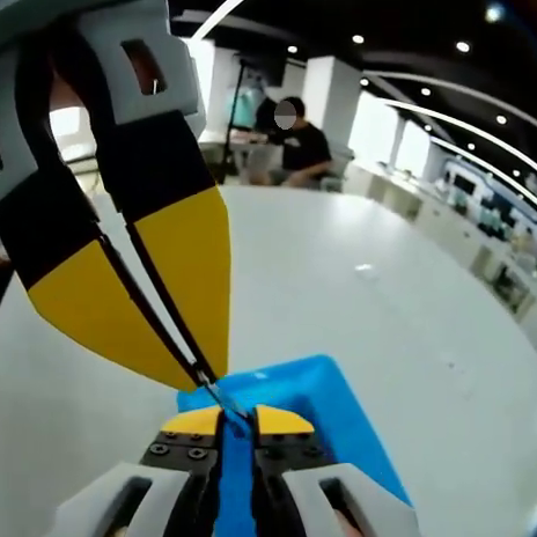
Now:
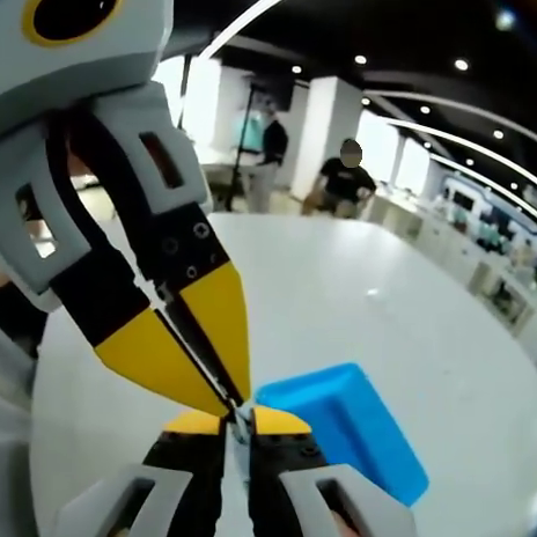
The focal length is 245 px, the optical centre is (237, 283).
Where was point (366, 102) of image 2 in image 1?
[365, 83]
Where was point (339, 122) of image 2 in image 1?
[337, 102]
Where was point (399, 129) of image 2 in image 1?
[399, 110]
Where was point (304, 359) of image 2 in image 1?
[274, 345]
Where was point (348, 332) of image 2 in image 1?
[333, 314]
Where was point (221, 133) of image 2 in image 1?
[213, 113]
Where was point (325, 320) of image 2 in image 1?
[305, 298]
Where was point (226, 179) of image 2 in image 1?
[217, 158]
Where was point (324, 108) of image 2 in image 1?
[321, 88]
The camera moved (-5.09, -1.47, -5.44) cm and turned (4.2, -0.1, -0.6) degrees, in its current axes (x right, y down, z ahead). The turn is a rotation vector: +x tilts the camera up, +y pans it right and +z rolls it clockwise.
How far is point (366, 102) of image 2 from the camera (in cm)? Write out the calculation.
In image 1: (365, 83)
Lens distortion: too large to triangulate
Depth by eye ≈ 285.3 cm
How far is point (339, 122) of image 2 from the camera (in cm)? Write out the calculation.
In image 1: (337, 102)
Lens distortion: too large to triangulate
Depth by eye ≈ 263.0 cm
